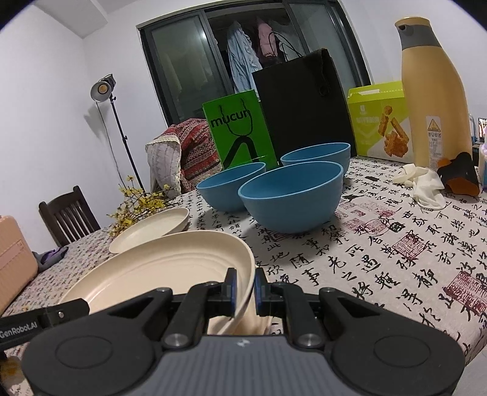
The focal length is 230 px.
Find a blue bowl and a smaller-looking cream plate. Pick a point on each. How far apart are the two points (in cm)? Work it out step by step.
Blue bowl: at (295, 198), depth ≈ 24.7 cm
Smaller-looking cream plate: at (168, 221), depth ≈ 53.1 cm
Offset in the image plane ≈ 24.3 cm
Depth offset = 53.1 - 24.7 = 28.4 cm
Distance = sqrt(offset in the image plane^2 + depth offset^2) = sqrt(24.3^2 + 28.4^2) = 37.4 cm
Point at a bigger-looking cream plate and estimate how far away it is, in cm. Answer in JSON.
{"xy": [181, 260], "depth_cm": 21.5}
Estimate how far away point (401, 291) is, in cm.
15.8
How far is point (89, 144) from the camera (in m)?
1.45
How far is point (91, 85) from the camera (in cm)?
152.3
